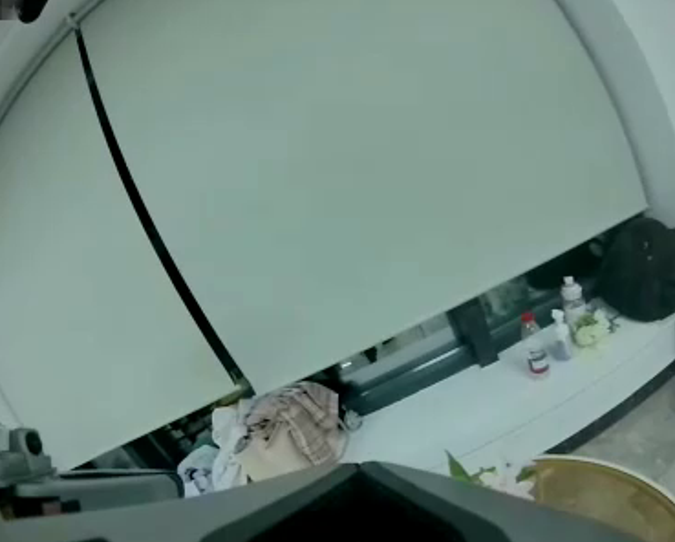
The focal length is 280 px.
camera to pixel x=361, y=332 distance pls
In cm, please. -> I'd estimate 87.2 centimetres.
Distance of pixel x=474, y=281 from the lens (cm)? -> The depth is 83.0 centimetres.
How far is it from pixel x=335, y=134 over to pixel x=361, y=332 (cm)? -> They're about 61.6 centimetres apart.
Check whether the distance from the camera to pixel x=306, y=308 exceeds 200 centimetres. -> No.
